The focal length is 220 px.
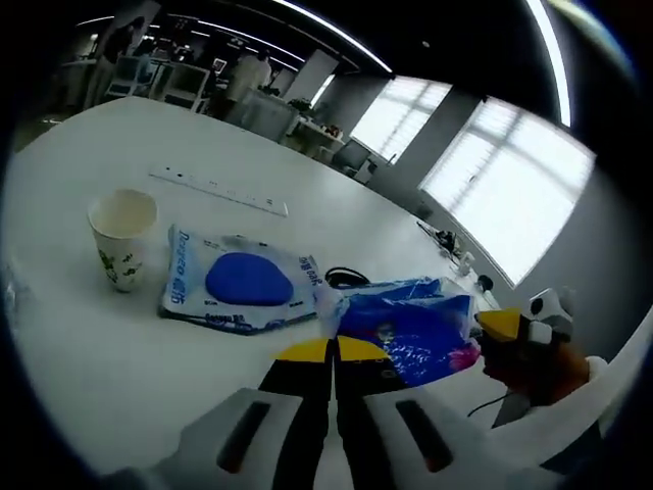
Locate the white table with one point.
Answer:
(93, 368)

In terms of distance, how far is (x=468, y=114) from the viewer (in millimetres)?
2070

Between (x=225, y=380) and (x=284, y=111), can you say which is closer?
(x=225, y=380)

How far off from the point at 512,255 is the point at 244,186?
2250mm

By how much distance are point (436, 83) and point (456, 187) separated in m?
2.087

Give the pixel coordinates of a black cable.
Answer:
[346,276]

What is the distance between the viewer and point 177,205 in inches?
10.23

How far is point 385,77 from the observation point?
144.55 inches

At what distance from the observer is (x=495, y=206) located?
5.853ft

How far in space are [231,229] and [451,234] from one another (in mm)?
1433

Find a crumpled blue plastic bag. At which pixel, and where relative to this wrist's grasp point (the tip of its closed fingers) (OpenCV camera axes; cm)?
[408,327], offset (6.3, 1.8, 3.2)

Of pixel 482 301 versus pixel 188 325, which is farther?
pixel 482 301

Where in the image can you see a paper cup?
(123, 238)

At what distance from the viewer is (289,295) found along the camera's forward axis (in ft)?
0.844

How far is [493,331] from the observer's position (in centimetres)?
13.6

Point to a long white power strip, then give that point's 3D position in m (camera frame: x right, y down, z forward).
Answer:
(220, 190), at (-0.212, -0.098, 0.358)

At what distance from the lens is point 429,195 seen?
245.7 centimetres

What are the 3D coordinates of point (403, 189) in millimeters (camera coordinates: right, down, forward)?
(942, -714, 2735)

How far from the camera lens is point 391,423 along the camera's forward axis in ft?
0.146

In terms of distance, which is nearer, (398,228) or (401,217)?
(398,228)

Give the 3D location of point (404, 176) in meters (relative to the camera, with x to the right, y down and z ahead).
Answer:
(0.984, -0.919, 2.776)

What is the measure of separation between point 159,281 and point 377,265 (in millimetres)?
426
